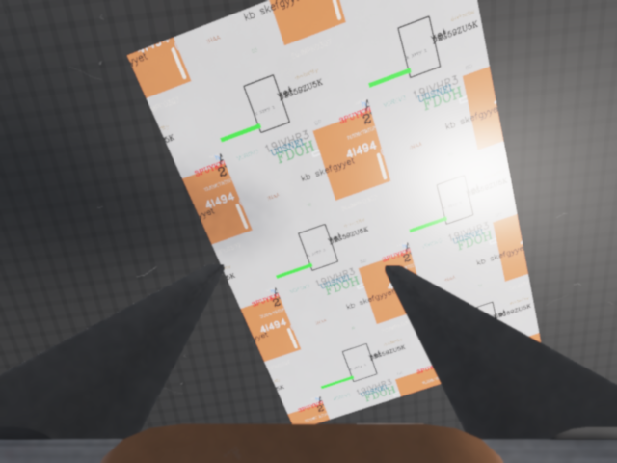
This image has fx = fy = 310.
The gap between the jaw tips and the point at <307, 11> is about 0.156 meters.
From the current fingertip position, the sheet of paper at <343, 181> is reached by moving 0.026 meters to the right, 0.026 meters up and 0.088 meters forward.
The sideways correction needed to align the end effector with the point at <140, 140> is 0.106 meters to the left.
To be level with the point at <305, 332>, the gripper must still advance 0.083 meters.
